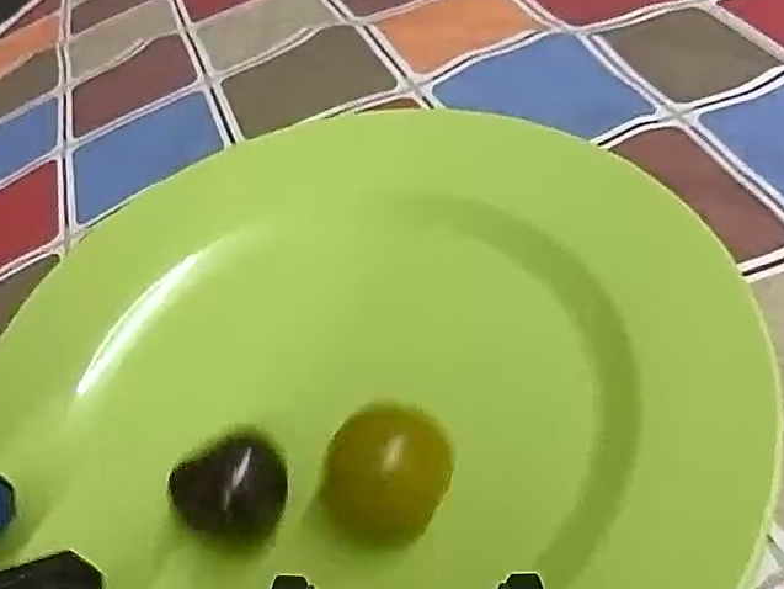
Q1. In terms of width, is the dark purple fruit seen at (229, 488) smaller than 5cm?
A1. Yep.

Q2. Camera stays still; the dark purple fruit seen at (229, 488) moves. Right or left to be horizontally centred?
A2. Right.

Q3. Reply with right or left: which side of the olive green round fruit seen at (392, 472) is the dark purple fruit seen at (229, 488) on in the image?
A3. Left.

